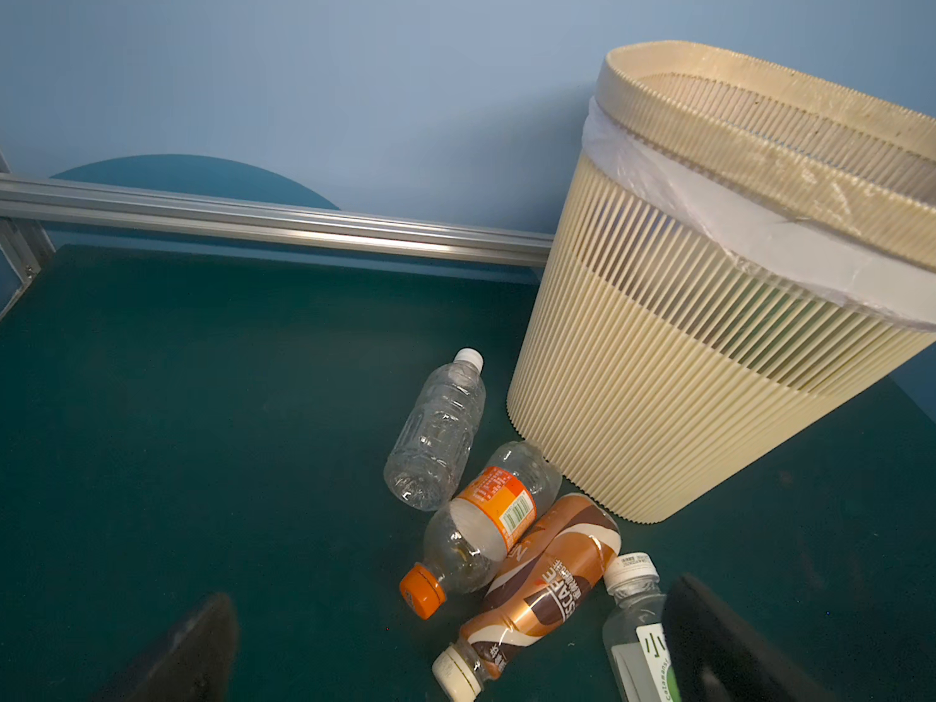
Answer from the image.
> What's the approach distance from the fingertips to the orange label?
18.3 cm
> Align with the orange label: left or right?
right
